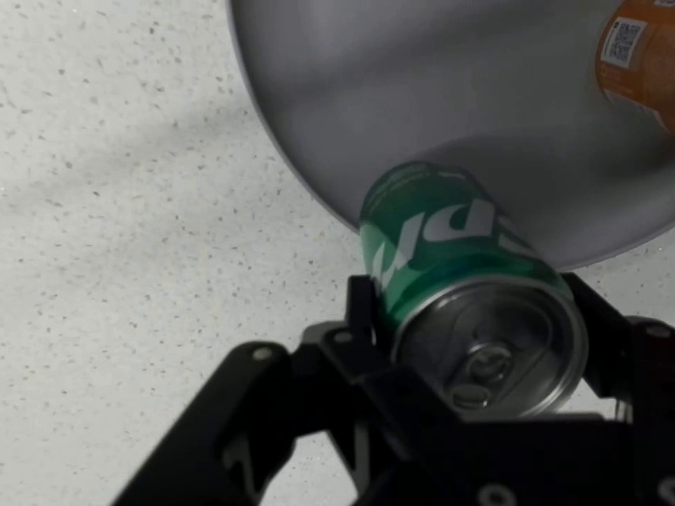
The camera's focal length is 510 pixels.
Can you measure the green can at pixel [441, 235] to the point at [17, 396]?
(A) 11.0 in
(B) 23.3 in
(A) 11.0 in
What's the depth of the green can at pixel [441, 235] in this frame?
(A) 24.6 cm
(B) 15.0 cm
(B) 15.0 cm
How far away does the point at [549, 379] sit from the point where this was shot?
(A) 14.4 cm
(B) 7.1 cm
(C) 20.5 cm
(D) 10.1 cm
(A) 14.4 cm
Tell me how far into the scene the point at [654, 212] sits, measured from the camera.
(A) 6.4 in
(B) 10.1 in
(B) 10.1 in
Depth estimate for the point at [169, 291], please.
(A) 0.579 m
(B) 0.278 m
(B) 0.278 m
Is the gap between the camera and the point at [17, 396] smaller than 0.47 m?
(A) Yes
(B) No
(A) Yes
